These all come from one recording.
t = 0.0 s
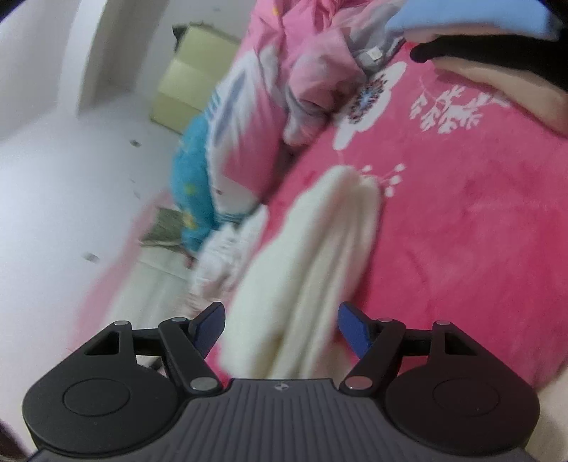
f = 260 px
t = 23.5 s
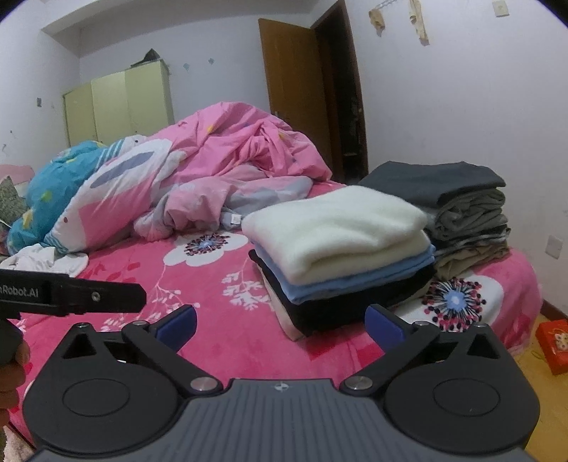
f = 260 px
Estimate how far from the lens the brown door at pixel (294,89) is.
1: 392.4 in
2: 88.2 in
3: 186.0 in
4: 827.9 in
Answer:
2
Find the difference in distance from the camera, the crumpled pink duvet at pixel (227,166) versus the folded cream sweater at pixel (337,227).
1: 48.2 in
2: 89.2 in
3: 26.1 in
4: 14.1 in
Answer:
3
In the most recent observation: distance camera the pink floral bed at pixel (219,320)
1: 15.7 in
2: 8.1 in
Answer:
1
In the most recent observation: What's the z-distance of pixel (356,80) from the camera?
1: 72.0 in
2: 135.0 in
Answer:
1
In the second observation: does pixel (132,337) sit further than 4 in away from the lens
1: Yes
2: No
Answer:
2
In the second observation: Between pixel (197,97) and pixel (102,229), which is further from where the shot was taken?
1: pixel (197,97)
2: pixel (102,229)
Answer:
1
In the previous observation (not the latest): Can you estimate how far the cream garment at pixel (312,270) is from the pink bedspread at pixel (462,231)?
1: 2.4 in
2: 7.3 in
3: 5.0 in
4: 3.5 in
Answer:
3
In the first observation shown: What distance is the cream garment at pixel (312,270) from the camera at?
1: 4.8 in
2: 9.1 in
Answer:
2
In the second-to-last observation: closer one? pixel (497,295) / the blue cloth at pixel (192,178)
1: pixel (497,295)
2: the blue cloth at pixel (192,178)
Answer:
1
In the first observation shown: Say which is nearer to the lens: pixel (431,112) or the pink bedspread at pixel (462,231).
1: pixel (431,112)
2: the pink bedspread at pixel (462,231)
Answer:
2
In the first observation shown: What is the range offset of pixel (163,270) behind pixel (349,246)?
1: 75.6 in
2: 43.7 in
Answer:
2
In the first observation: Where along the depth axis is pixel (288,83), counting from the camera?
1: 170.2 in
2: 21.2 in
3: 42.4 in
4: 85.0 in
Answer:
2
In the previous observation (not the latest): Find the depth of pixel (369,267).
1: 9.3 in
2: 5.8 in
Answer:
1
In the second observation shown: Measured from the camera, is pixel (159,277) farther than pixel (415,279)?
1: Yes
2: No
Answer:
1
